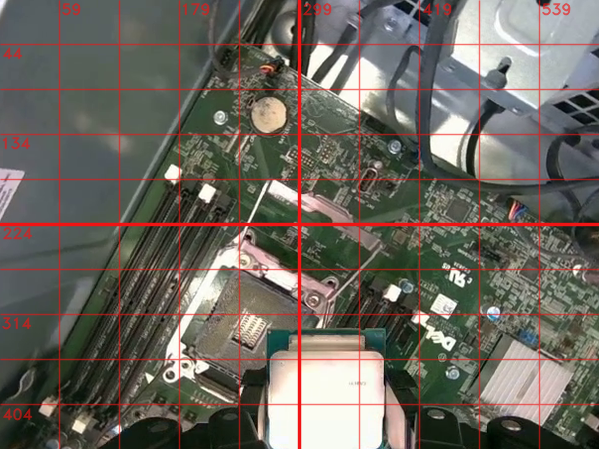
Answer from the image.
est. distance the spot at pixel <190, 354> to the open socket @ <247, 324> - 4 cm
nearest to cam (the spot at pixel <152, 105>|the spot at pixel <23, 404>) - the spot at pixel <152, 105>
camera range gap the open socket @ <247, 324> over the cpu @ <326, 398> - 9 cm
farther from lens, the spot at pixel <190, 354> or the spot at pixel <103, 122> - the spot at pixel <190, 354>
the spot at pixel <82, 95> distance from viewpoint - 13 cm
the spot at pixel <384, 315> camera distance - 23 cm
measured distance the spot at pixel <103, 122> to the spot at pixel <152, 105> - 4 cm
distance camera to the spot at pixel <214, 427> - 10 cm
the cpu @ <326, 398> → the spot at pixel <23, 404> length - 20 cm
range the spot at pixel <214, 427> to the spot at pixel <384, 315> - 15 cm
